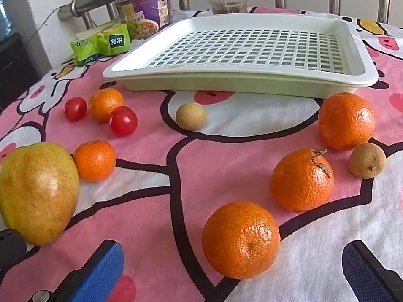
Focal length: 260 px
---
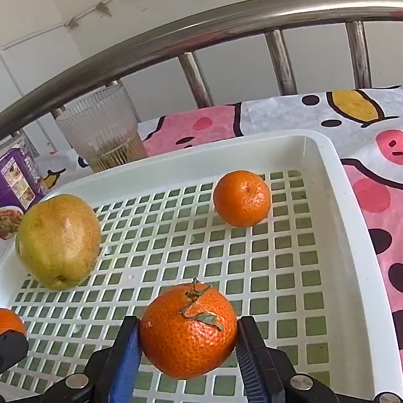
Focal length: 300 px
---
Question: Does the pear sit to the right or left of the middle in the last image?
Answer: Left

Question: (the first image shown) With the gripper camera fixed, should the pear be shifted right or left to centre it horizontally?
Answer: Right

